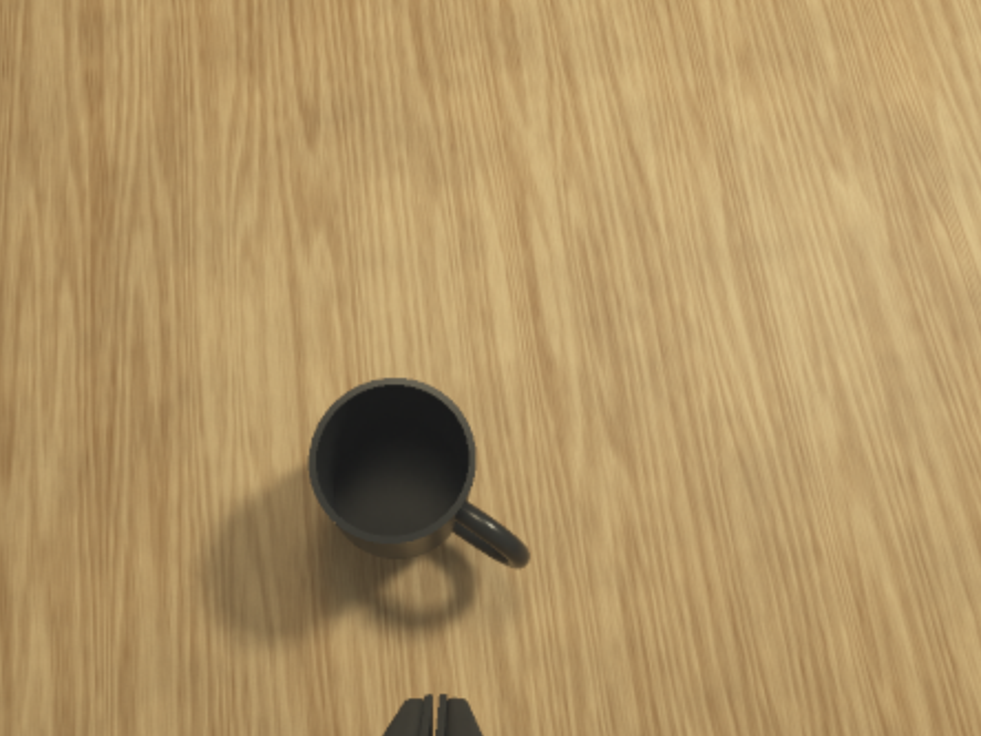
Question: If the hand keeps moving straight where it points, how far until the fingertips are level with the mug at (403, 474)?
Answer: 29.5 cm

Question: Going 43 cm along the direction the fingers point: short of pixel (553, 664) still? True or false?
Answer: false

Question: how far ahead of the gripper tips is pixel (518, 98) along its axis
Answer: 40.1 cm

